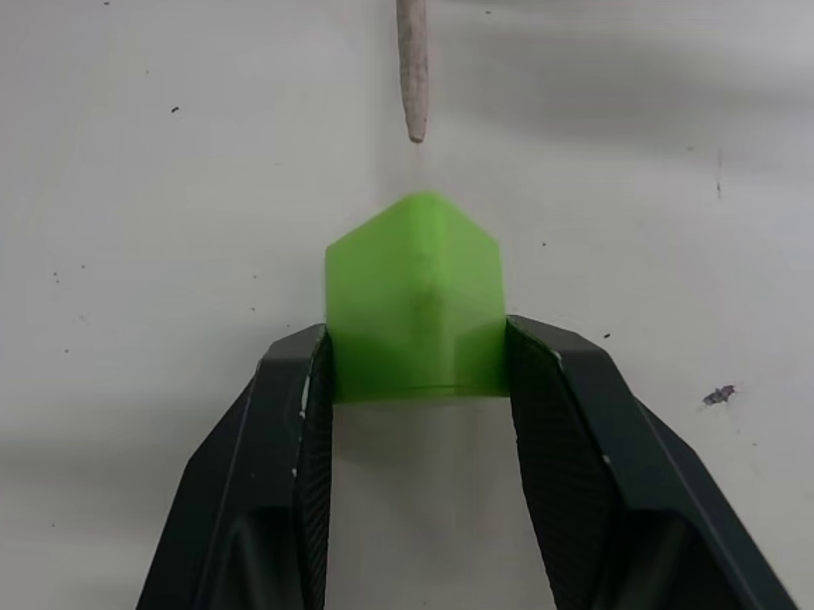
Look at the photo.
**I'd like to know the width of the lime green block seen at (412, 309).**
3.2 cm

